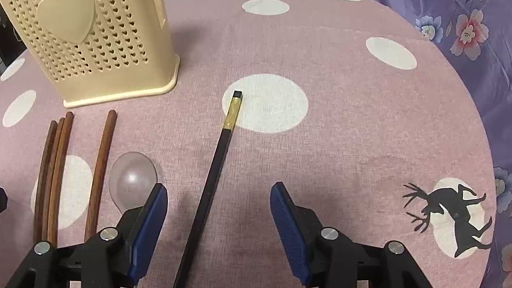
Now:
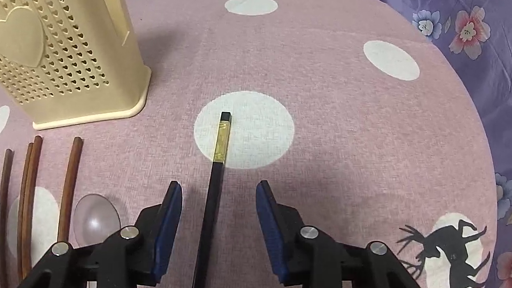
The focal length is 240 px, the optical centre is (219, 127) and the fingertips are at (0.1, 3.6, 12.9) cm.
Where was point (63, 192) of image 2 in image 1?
[97, 158]
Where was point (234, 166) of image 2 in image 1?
[259, 130]
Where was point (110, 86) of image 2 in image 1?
[148, 64]
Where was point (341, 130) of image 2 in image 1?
[348, 105]
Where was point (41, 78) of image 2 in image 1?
[83, 54]
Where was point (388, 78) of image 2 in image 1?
[388, 67]
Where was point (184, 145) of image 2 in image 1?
[214, 115]
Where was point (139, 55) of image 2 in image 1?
[170, 43]
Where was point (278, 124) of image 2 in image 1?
[294, 99]
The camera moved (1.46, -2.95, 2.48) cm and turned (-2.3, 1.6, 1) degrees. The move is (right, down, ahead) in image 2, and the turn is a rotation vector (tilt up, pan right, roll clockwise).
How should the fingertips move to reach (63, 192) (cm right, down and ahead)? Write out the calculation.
Match in image 1: (97, 158)
Lens distortion: too large to triangulate
Estimated depth ≈ 14.4 cm
Right of the camera ≈ -11.4 cm
Down from the camera ≈ 4.8 cm
From the fingertips = (right, down, depth) − fingertips = (-11.4, 4.8, 14.4) − (0.1, 3.6, 12.9) = (-11.5, 1.2, 1.5) cm
Between the fingers? no
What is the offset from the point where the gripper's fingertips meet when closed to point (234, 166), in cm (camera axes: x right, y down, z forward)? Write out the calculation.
Match in image 1: (259, 130)
Lens distortion: small
Corrected for the turn = (259, 130) rotated by (2.3, -1.6, -1) degrees = (252, 120)
Disparity in y = 120 − 166 = -46 px
Pixels from centre = 120 − 127 = -7 px
Depth = (focal length × move down − pixels from centre × move ahead) ÷ disparity = (240 × (-2.95) − (-7) × 2.48) ÷ (-46) = (-708 − (-17.36)) ÷ (-46) = -690.64 ÷ (-46) = 15.0 cm
Right of the camera = (x − centre x) × depth ÷ focal length = (234 − 219) × 15.0 ÷ 240 = 0.9 cm
Down from the camera = (y − centre y) × depth ÷ focal length = (166 − 127) × 15.0 ÷ 240 = 2.4 cm
From the fingertips = (right, down, depth) − fingertips = (0.9, 2.4, 15.0) − (0.1, 3.6, 12.9) = (0.8, -1.2, 2.1) cm
Between the fingers? no
